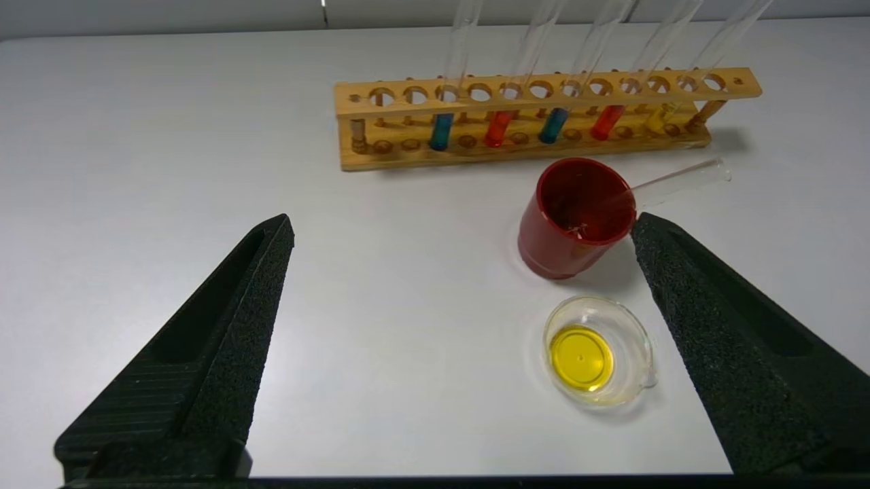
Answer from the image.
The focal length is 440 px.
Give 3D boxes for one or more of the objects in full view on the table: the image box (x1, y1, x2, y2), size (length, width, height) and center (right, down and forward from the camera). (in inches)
- red cup: [518, 158, 636, 280]; [3.3, 3.2, 3.7]; [4.7, -0.6, 15.4] in

